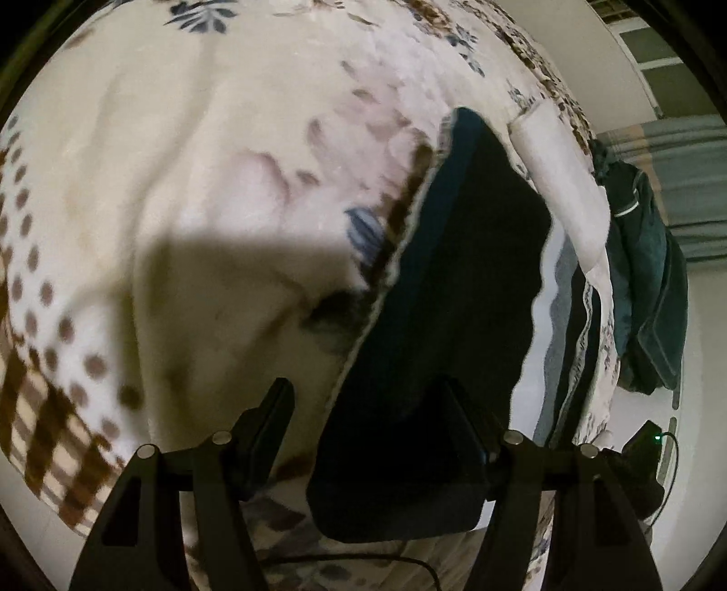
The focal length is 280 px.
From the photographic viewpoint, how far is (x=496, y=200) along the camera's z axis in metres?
0.15

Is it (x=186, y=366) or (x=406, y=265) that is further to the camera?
(x=406, y=265)

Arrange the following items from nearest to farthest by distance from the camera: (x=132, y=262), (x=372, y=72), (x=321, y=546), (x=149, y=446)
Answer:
1. (x=149, y=446)
2. (x=132, y=262)
3. (x=321, y=546)
4. (x=372, y=72)

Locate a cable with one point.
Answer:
[364, 557]

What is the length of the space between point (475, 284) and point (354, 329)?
67 mm

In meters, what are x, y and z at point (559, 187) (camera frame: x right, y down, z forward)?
(0.247, -0.153, 0.269)

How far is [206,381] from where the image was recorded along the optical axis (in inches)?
3.97

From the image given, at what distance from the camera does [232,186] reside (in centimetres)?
10.6

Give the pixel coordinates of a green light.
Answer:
(658,438)

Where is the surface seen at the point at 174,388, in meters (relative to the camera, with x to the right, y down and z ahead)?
(-0.079, 0.033, 0.092)

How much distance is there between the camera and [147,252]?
8.7cm

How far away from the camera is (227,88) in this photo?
0.325 ft

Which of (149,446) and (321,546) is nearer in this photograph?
(149,446)

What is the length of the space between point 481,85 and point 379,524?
41.7cm

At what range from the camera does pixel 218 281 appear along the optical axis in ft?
0.34

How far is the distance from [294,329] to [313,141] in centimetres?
9.8

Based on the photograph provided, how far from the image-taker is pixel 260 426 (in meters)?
0.08

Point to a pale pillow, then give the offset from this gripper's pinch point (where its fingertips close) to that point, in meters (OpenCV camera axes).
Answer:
(564, 182), offset (0.257, -0.197, 0.136)

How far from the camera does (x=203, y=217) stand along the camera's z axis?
10.0 centimetres

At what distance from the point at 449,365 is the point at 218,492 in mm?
108

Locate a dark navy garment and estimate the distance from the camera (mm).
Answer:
[454, 290], 132 mm
